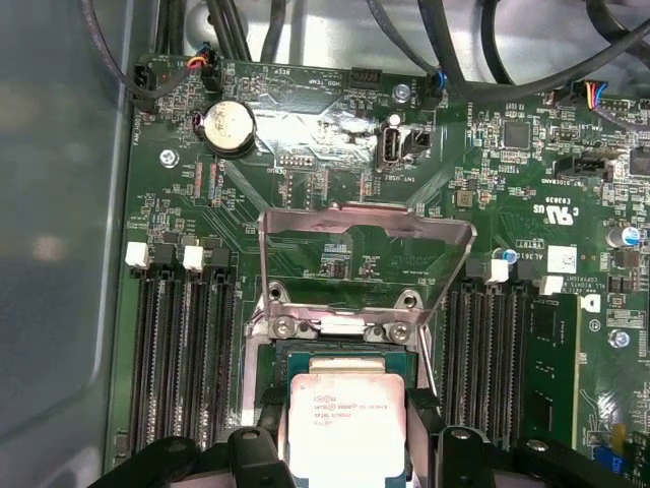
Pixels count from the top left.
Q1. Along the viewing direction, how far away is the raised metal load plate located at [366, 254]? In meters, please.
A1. I'd say 0.169 m.

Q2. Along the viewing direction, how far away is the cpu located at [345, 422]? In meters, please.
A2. I'd say 0.145 m.

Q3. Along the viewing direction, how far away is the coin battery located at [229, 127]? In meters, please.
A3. I'd say 0.162 m.

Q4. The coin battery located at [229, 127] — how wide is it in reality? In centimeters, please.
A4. Looks like 2.5 cm.

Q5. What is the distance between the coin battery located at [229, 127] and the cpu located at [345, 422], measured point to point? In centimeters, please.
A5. ~12.2 cm

